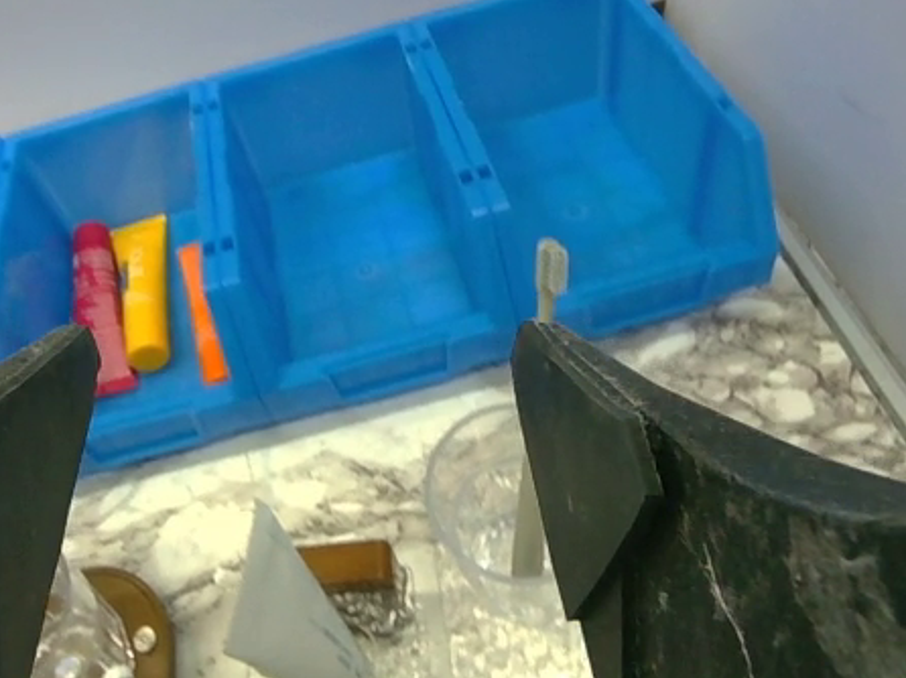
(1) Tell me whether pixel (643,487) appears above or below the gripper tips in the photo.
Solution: In the photo, pixel (643,487) is below the gripper tips.
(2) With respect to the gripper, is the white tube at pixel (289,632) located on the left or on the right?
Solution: I'm going with left.
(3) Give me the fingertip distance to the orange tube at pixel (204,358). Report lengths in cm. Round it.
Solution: The orange tube at pixel (204,358) is 37 cm away.
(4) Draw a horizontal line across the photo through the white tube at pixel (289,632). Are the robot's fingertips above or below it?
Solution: In the photo, the robot's fingertips are above the white tube at pixel (289,632).
